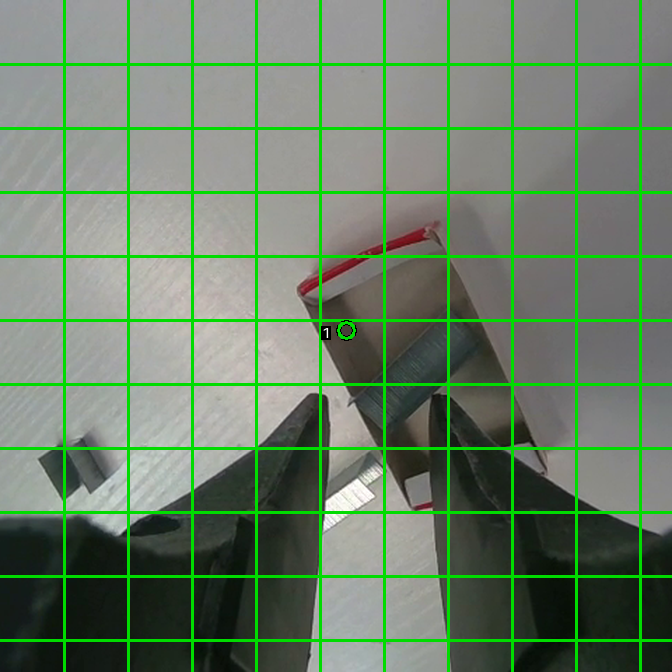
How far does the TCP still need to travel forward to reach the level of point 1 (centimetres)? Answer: approx. 1.9 cm
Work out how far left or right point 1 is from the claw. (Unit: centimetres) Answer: left by 0.8 cm
